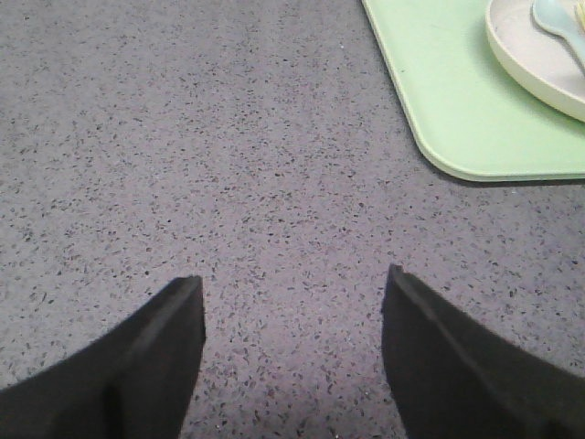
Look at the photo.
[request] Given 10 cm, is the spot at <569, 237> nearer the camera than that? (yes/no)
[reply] No
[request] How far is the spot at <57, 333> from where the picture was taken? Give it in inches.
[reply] Estimated at 7.9 in.
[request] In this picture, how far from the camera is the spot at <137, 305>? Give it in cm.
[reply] Roughly 21.2 cm from the viewpoint.
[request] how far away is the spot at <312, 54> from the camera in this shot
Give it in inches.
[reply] Around 13.9 in.
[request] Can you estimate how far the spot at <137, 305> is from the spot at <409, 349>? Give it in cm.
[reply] Roughly 15.0 cm in a straight line.
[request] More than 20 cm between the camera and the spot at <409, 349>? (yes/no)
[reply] No
